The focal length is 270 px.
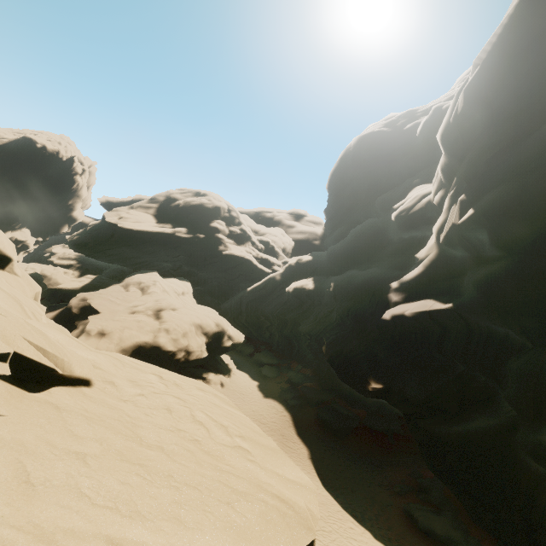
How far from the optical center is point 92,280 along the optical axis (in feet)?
178

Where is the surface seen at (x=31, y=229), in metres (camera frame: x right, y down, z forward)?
(-55.73, -9.93, 62.91)

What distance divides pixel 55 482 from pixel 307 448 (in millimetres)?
23819

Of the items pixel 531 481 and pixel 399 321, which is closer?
pixel 531 481

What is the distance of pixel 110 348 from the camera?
23.0m

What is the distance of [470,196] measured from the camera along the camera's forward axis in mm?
17281

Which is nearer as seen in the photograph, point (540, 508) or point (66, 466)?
point (66, 466)

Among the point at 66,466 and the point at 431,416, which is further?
the point at 431,416

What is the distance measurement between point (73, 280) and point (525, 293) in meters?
67.4

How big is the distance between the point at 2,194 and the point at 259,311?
55298 millimetres

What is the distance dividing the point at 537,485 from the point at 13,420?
18953 mm

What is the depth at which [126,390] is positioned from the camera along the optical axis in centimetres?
655

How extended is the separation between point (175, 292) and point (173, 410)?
104 feet

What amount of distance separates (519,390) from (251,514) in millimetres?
15418

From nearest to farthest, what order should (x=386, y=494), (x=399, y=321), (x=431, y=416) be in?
(x=431, y=416)
(x=386, y=494)
(x=399, y=321)

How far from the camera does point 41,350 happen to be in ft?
16.5

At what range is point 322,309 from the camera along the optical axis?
3647 centimetres

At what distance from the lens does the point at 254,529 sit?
151 inches

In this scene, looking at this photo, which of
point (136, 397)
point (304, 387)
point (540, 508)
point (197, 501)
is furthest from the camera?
point (304, 387)

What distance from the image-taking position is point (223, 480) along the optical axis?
14.8 ft

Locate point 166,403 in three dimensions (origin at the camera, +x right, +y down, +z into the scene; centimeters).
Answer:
(-246, 303, 632)

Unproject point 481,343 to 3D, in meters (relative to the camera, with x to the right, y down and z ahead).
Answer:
(12.88, 4.35, 16.86)

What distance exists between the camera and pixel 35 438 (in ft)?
12.2
